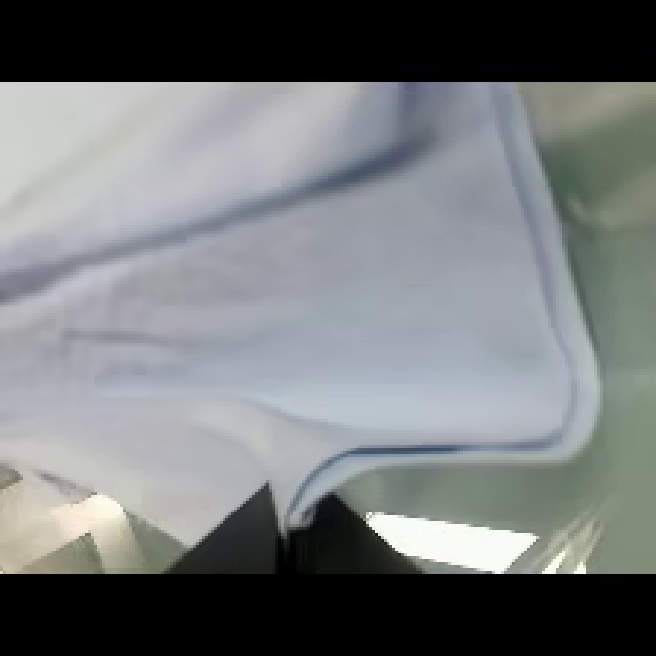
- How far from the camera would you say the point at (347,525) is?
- 0.155 meters
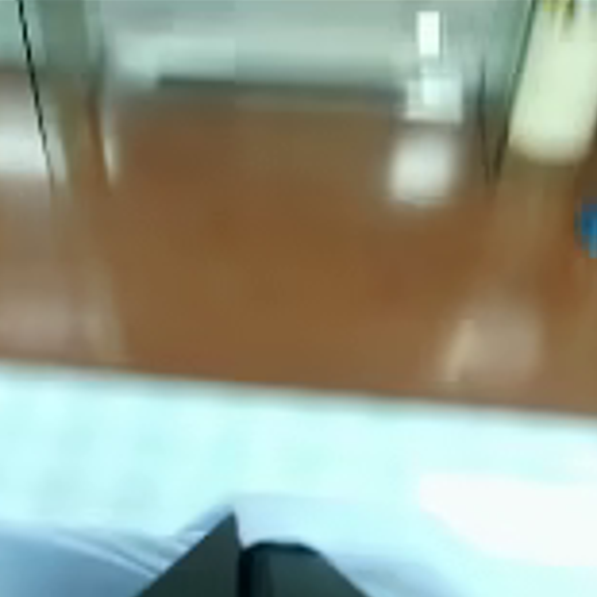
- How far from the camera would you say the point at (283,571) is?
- 0.156 meters
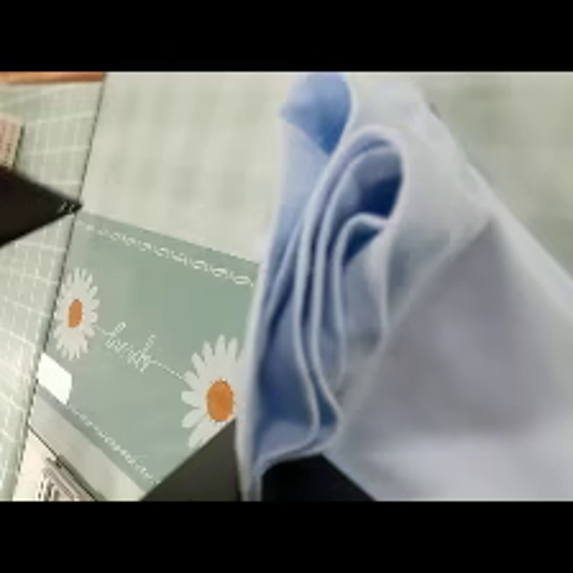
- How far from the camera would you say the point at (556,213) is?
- 0.356 meters
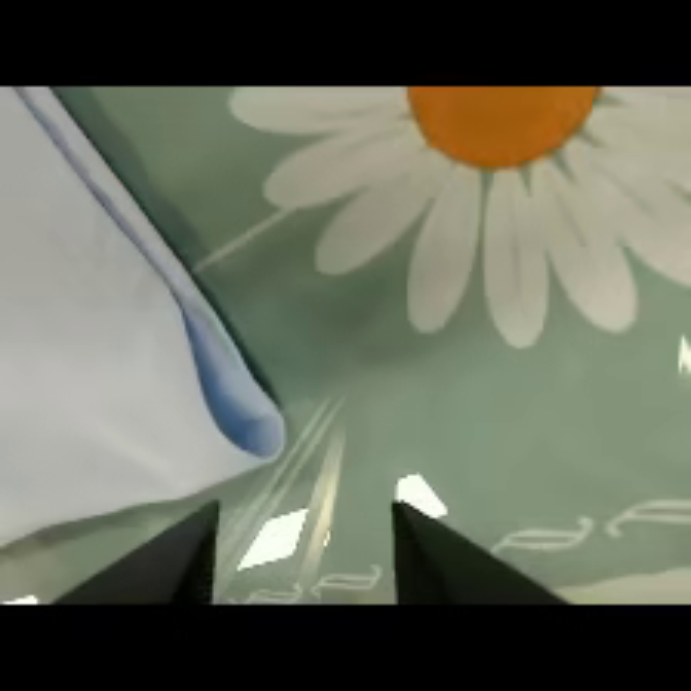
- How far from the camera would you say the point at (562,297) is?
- 0.184 meters
